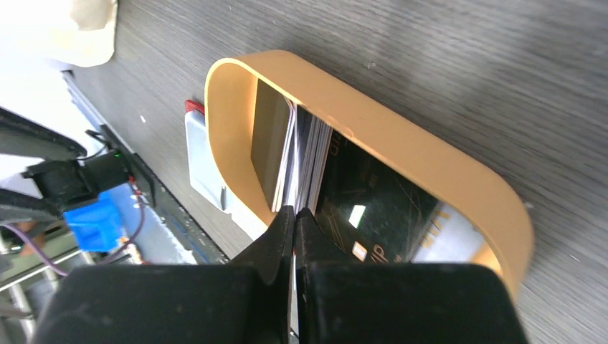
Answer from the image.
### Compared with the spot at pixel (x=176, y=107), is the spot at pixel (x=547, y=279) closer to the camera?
yes

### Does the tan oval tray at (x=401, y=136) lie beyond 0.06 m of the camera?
yes

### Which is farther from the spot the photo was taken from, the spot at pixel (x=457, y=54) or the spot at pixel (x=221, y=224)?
spot at pixel (x=221, y=224)

